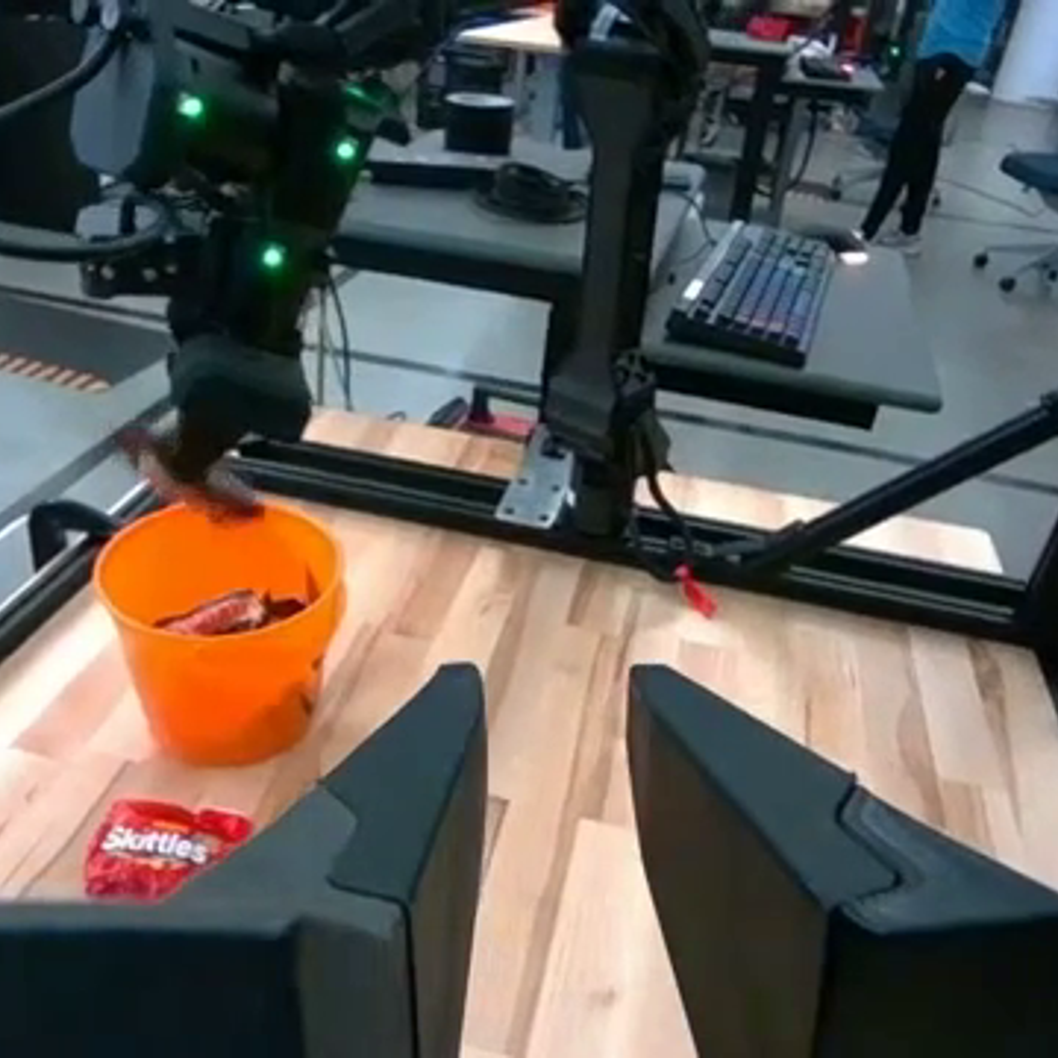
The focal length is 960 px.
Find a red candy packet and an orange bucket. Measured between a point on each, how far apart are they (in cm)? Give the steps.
Red candy packet: at (160, 841), depth ≈ 52.1 cm
Orange bucket: at (224, 686), depth ≈ 54.2 cm
Difference in the image plane ≈ 8.8 cm
Depth difference = 54.2 - 52.1 = 2.1 cm
Distance = sqrt(difference in the image plane^2 + depth difference^2) = sqrt(8.8^2 + 2.1^2) = 9.0 cm
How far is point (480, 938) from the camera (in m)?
0.501
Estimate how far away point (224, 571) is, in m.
0.646
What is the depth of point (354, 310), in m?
3.601
